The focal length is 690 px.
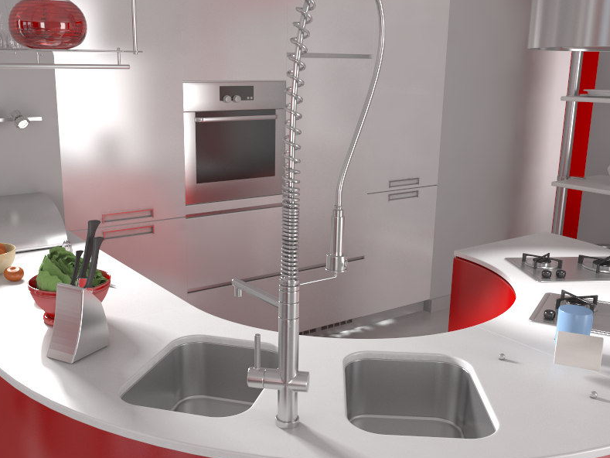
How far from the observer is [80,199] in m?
3.03

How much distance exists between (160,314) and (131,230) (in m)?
1.31

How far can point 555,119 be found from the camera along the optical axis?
16.6 feet

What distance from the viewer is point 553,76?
4.93 m

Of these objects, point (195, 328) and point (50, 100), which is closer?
point (195, 328)

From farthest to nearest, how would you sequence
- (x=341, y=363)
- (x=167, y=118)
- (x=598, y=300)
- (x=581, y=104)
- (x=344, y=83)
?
1. (x=581, y=104)
2. (x=344, y=83)
3. (x=167, y=118)
4. (x=598, y=300)
5. (x=341, y=363)

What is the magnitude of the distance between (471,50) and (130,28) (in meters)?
2.28

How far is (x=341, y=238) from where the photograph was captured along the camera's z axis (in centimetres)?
137

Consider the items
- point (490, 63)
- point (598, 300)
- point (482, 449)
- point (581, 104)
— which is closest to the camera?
point (482, 449)

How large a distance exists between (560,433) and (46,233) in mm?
2030

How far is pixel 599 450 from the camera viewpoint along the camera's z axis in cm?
135

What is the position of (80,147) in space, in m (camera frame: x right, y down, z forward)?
(-0.99, -0.36, 2.98)

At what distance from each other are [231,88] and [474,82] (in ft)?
5.93

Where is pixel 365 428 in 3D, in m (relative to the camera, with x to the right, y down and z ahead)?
(0.15, 0.51, 1.75)

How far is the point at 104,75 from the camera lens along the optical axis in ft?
9.81

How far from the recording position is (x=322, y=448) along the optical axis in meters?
1.32

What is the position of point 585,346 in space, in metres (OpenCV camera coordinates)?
(0.65, 0.27, 1.62)

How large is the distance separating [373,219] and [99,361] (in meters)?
2.67

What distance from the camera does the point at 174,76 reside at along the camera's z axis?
10.5 ft

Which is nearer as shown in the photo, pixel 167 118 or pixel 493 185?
pixel 167 118

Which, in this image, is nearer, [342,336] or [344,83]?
[344,83]

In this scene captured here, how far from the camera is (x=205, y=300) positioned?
11.6 feet

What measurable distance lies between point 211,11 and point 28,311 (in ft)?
5.97
